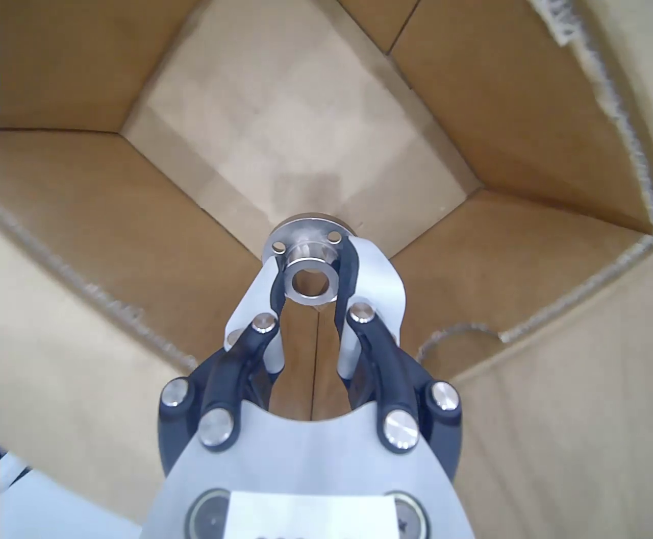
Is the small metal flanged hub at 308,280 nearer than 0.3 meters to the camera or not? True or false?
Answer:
true
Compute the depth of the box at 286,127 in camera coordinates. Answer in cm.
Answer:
22.2 centimeters, roughly.
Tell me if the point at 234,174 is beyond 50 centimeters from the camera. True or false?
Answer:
false
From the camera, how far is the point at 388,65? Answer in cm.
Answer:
The point at 388,65 sits about 19.6 centimeters away.
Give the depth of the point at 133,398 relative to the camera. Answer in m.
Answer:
0.134 meters from the camera.
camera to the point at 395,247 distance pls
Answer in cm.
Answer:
Close to 26.0 centimeters.
